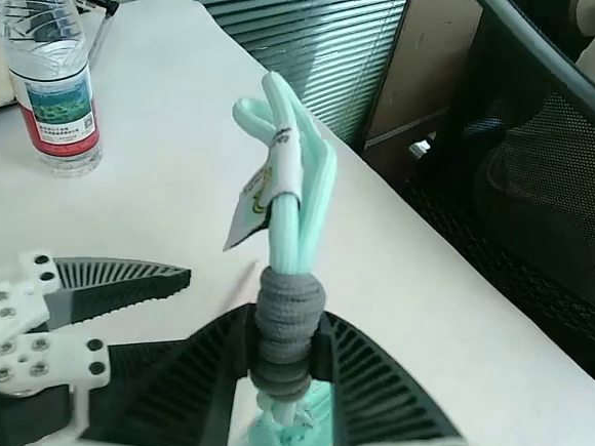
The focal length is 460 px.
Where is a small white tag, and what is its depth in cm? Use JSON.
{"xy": [278, 178], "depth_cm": 12.7}
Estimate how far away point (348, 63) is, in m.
1.161
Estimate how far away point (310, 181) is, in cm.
13.5
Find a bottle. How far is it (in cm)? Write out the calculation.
Pixel: (40, 35)
Opposite edges: (16, 93), (89, 72)
Apparent size = √((89 − 16)² + (93 − 72)²) = 76 px
Physical size ≈ 6.0 cm
Distance = focal length × physical size ÷ apparent size = 460 × 6.0 ÷ 76 = 36.3 cm
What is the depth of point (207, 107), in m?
0.581
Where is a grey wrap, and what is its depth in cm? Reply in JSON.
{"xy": [291, 299], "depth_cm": 12.5}
